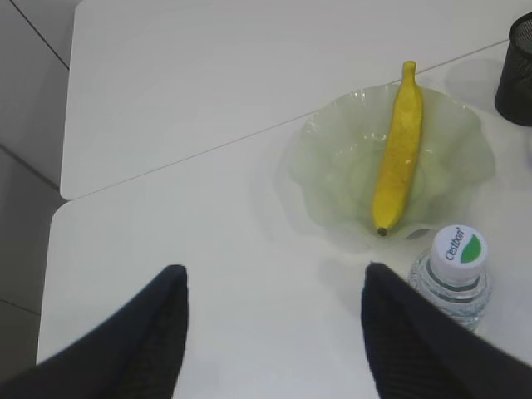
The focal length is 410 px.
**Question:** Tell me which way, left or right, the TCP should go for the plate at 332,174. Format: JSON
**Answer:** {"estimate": "right"}

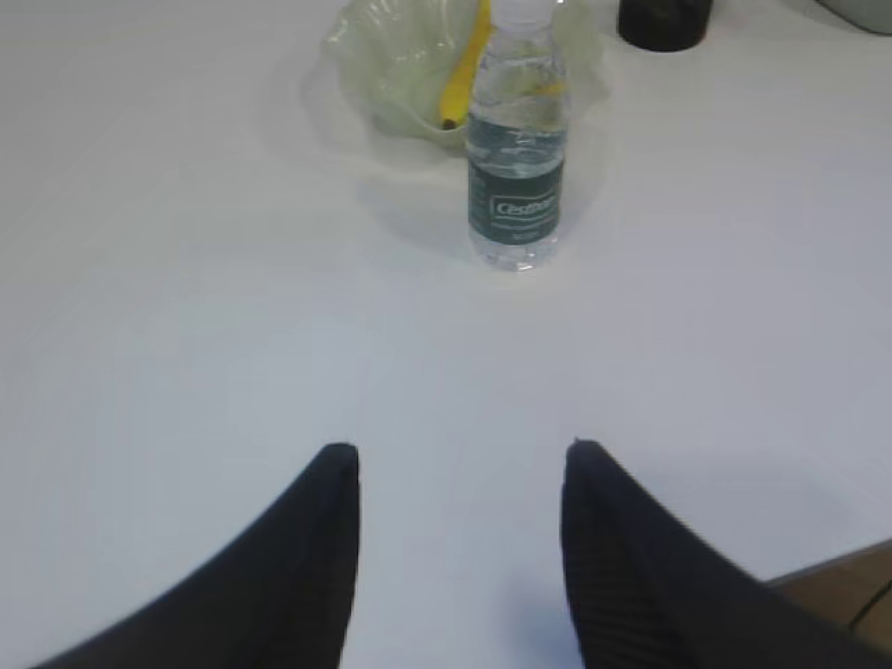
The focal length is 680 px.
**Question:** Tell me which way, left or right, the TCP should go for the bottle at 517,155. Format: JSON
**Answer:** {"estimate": "right"}

